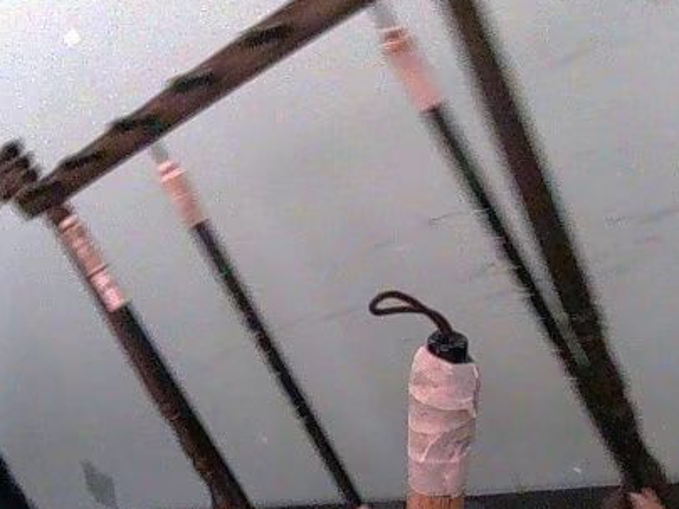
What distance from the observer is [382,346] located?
0.494 m

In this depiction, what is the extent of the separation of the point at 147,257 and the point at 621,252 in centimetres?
39.2

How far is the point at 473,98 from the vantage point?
1.237 ft

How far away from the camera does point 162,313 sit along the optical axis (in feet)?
2.005

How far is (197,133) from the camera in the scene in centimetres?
49.8

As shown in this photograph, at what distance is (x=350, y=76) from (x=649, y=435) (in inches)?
11.70

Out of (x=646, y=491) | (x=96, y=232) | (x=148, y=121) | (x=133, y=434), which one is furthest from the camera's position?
(x=133, y=434)

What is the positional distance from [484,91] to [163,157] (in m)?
0.143

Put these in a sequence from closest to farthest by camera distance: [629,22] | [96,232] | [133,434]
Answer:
[629,22], [96,232], [133,434]

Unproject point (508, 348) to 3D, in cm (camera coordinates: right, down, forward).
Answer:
(11.4, 6.3, 43.5)

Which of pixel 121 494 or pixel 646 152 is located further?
pixel 121 494

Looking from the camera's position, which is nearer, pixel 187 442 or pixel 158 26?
pixel 187 442

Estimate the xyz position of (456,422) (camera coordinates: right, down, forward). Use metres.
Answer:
(0.022, 0.031, 0.119)

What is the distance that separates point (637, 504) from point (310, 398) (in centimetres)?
36.4

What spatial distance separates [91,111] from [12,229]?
0.197m

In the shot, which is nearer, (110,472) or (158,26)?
(158,26)

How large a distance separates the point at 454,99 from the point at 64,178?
8.27 inches

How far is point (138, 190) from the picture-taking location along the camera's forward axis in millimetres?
555

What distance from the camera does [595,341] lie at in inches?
8.64

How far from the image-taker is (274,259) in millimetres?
513

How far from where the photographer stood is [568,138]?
0.358 metres

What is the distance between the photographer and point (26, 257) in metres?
0.681

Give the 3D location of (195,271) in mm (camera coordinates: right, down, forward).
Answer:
(-118, 15, 563)
